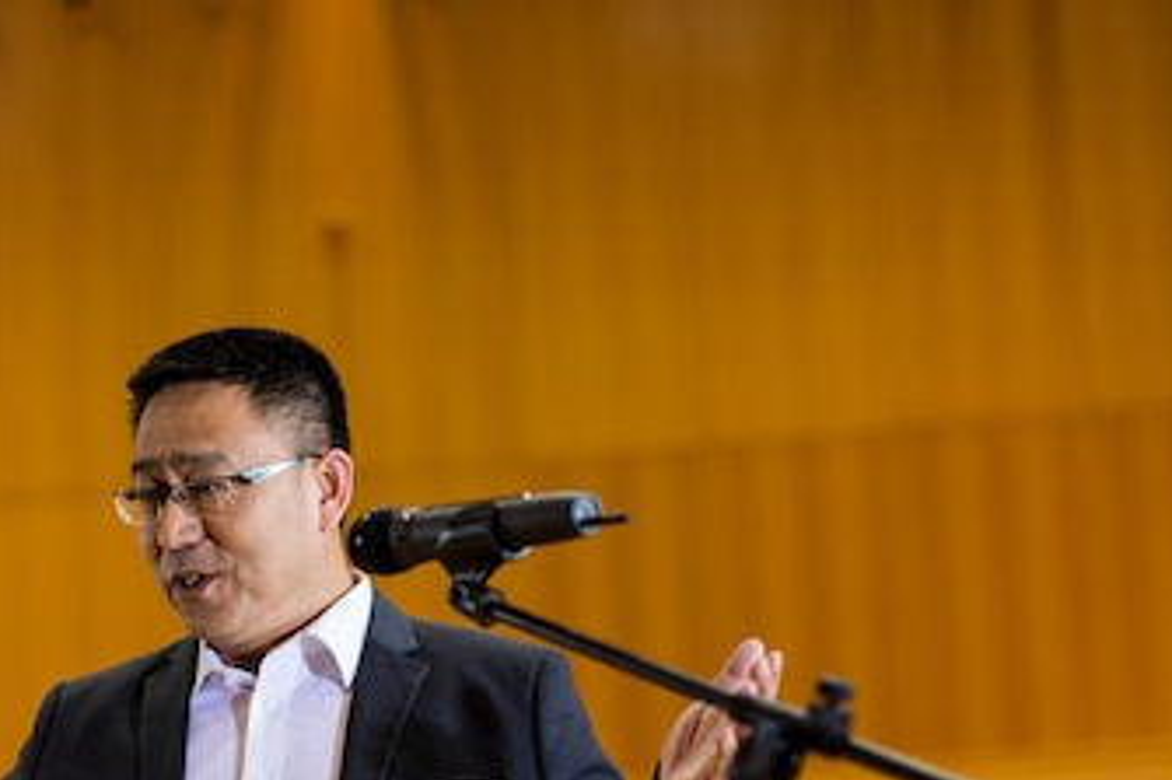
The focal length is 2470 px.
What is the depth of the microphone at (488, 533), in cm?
143.3
